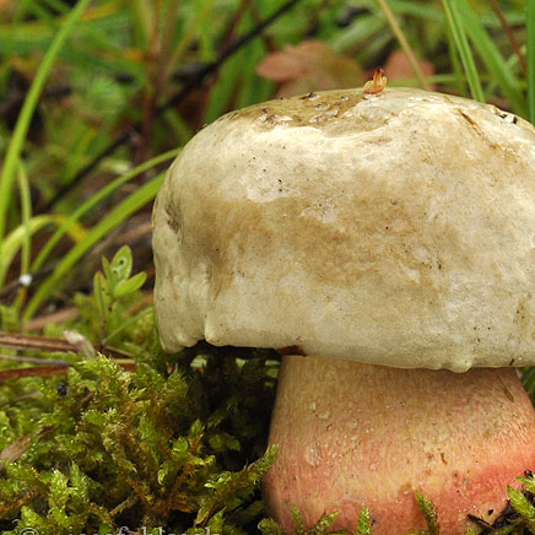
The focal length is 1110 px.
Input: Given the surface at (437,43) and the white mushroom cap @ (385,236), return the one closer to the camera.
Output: The white mushroom cap @ (385,236).
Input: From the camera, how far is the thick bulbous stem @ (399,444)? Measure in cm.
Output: 30.9 centimetres.
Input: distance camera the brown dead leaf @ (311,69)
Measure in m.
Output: 0.489 metres.
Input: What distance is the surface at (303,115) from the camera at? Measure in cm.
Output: 30.6 centimetres.
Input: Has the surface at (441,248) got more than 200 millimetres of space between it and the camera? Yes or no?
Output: Yes.
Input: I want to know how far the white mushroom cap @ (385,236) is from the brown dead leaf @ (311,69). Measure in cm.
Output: 22.5 centimetres.
